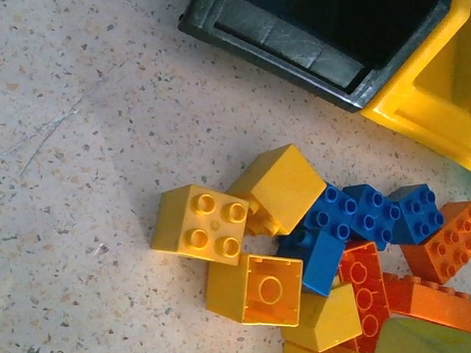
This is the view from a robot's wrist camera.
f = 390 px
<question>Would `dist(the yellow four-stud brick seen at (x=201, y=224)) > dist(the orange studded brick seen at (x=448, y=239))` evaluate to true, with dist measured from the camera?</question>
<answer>No</answer>
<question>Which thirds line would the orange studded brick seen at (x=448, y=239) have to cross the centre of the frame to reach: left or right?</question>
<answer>Left</answer>
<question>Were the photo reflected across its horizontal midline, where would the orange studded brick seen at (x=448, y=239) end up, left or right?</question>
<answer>Right</answer>
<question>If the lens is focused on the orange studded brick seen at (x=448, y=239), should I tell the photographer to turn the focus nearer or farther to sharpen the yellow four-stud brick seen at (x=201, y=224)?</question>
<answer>Nearer</answer>
